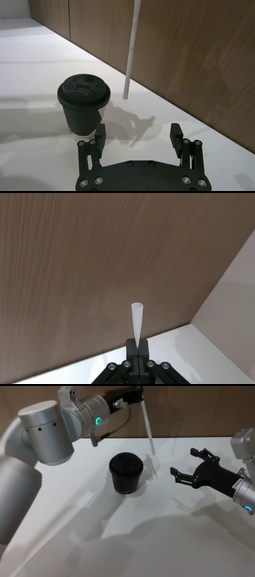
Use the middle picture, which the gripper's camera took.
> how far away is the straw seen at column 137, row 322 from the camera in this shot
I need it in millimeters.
171 millimeters from the camera.
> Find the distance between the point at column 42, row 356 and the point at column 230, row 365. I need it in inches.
Straight line: 22.0 inches.
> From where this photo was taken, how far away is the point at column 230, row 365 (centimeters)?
63.3 centimeters from the camera.
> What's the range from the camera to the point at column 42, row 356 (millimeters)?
Maybe 391 millimeters.
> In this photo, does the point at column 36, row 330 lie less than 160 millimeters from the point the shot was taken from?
No
